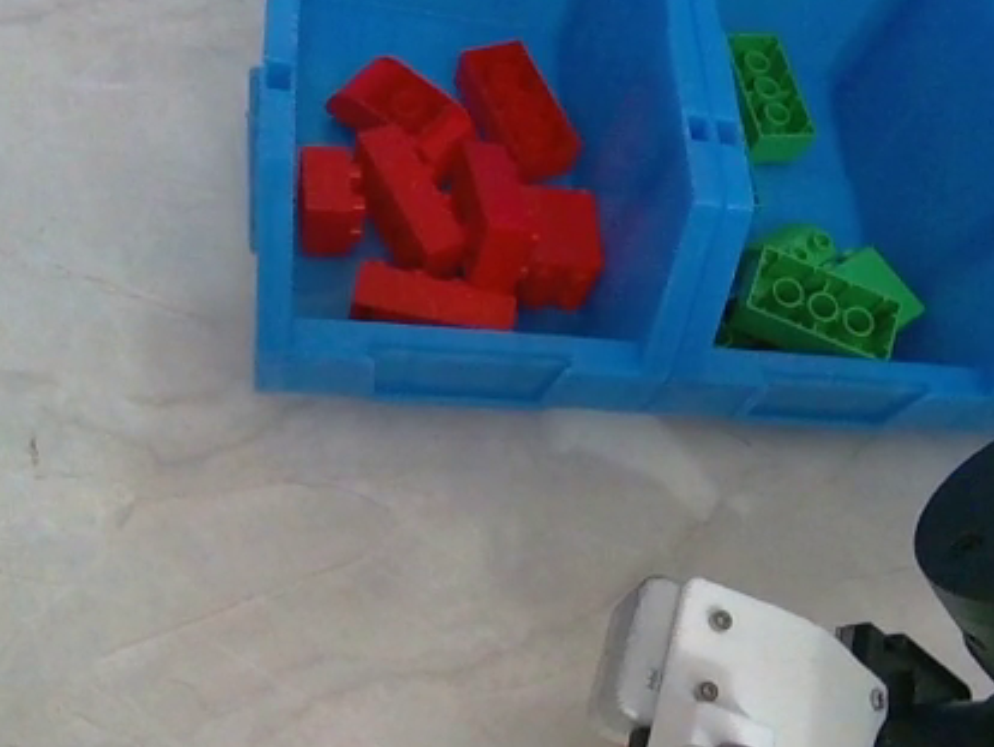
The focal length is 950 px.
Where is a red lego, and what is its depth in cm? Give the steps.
Pixel: (507, 97)
Endpoints: (483, 132), (549, 92)
Size in the image = sqrt((549 - 483)**2 + (132 - 92)**2) = 77 px
Physical size ~ 3.6 cm
Depth = focal length * physical size / size in the image = 950 * 3.6 / 77 = 44.4 cm
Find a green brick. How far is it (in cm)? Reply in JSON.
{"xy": [781, 128], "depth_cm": 45.6}
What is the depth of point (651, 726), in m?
0.225
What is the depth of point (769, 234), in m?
0.438
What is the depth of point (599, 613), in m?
0.374
